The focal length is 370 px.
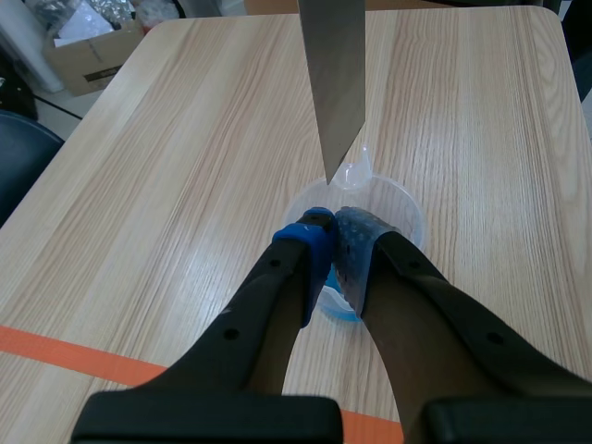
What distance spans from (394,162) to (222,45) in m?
0.344

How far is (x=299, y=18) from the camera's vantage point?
0.556m

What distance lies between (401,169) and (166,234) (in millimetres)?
245

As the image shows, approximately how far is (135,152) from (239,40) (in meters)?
0.243

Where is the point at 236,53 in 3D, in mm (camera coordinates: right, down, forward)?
(-92, -256, 528)

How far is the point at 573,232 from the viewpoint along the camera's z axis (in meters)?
0.302

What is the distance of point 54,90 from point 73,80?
0.177m

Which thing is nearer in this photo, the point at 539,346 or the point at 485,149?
the point at 539,346

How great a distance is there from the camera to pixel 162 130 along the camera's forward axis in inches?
17.98

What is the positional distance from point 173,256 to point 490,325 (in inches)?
12.60

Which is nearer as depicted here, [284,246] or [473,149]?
[284,246]

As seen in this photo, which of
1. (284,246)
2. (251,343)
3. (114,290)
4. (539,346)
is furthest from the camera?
(114,290)

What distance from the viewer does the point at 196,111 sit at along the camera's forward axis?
468mm

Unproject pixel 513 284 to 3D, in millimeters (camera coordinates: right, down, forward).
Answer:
(170, 44, 285)

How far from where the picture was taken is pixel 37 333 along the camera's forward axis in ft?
1.069

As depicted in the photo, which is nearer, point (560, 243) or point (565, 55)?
point (560, 243)

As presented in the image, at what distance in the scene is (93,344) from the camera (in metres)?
0.312

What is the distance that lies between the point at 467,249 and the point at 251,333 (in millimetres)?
283

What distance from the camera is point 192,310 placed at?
315mm

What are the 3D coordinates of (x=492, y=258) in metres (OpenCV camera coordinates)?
(0.160, 0.025, 0.300)

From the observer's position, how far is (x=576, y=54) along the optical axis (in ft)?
3.292

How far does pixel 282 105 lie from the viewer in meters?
0.446

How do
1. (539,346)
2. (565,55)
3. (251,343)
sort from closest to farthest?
(251,343) → (539,346) → (565,55)
